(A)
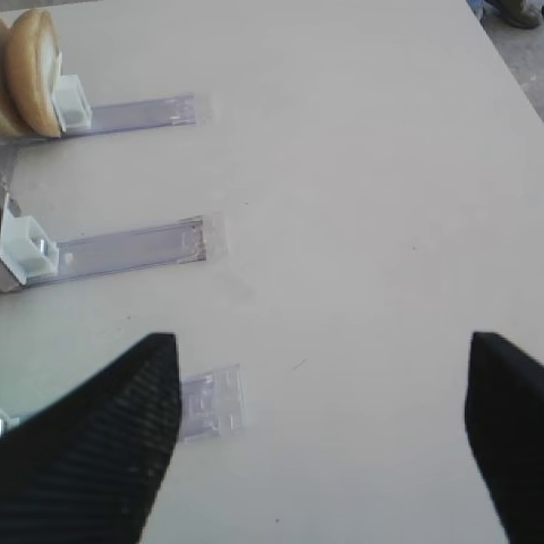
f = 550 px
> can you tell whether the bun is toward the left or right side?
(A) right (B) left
B
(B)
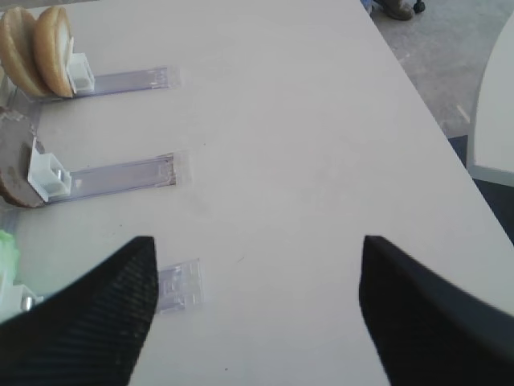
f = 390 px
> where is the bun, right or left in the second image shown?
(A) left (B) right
A
